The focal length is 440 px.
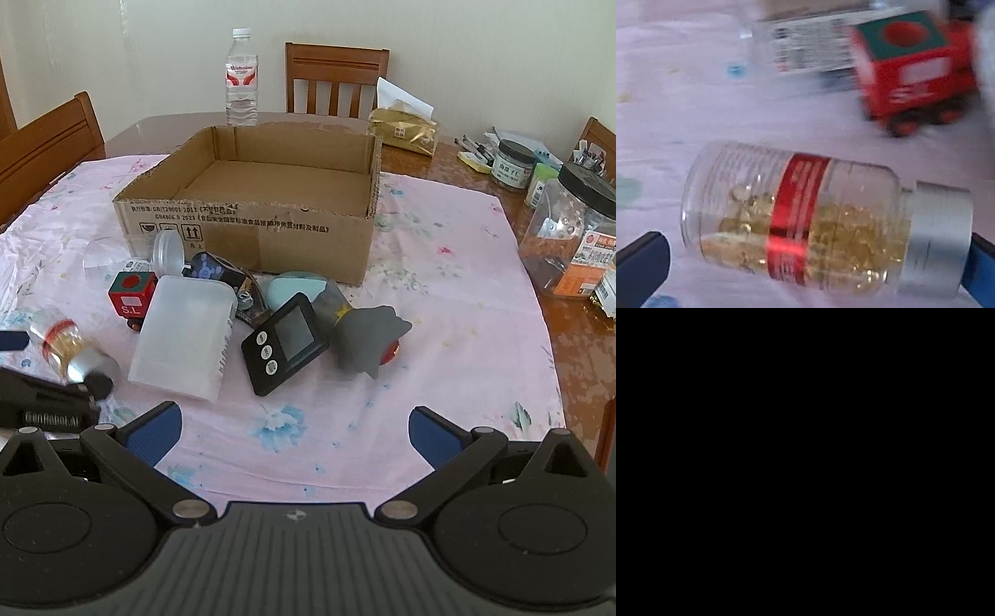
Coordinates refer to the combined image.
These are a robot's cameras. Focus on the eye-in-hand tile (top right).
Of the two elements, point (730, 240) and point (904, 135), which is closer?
point (730, 240)

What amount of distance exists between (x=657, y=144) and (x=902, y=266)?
139 mm

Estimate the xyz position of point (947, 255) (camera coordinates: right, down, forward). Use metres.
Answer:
(0.040, 0.029, 0.116)

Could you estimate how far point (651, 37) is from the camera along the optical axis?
10.12 inches

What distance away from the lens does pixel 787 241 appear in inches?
4.82

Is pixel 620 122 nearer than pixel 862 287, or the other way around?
pixel 862 287

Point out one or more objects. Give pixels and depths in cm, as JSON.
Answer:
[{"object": "capsule bottle", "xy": [818, 217], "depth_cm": 12.3}]

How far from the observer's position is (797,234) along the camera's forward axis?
122mm

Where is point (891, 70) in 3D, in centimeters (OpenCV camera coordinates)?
(3.3, -3.1, 16.2)

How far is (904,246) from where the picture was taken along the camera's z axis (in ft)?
0.387

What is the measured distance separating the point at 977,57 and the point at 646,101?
16.8 cm

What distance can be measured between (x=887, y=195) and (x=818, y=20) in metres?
0.140

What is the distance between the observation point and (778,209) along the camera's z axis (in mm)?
126

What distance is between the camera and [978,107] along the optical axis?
198 mm

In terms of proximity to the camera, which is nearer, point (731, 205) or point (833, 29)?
point (731, 205)

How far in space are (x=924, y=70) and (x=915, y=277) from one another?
3.27 inches

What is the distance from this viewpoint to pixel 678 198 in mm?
189

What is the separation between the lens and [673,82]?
0.232 m
